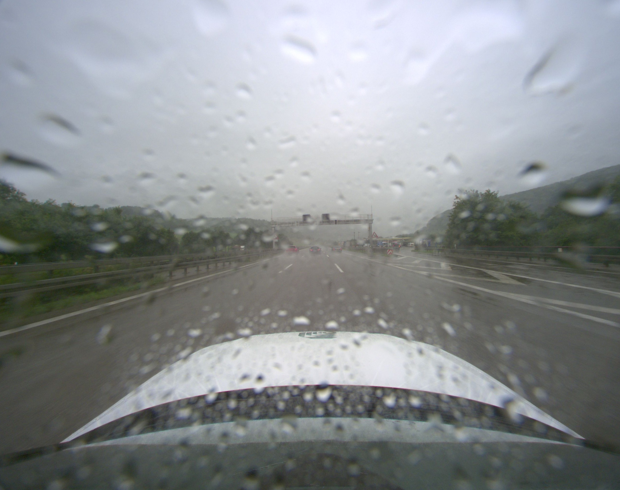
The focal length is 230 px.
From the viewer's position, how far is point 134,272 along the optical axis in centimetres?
922

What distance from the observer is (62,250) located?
3547cm

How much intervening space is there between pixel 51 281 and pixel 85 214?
46508 mm

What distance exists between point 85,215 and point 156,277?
4428 centimetres

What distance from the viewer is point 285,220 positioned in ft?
136

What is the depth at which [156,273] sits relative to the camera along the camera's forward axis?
10.0 meters

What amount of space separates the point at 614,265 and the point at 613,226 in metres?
51.8

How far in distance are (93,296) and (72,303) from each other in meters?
0.63

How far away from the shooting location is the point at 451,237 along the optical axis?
42.3 meters

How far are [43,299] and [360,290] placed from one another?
355 inches

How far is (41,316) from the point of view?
532 centimetres

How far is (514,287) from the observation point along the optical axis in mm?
7687

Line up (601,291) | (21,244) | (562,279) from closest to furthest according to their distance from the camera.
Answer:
(601,291)
(562,279)
(21,244)

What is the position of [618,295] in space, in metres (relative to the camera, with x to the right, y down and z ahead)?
(8.58, 1.44, 6.54)

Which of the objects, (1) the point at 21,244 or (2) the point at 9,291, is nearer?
(2) the point at 9,291

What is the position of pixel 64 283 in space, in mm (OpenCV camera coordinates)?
(-7172, 1135, 6666)

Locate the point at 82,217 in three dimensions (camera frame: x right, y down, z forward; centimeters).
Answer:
(-3885, -426, 3892)

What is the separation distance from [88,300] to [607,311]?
1326 cm

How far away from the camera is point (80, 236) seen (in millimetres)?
36501

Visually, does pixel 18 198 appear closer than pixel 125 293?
No

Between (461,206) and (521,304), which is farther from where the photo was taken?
(461,206)

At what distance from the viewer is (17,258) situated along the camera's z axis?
28702 mm

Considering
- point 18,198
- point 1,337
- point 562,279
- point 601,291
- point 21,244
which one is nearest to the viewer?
point 1,337
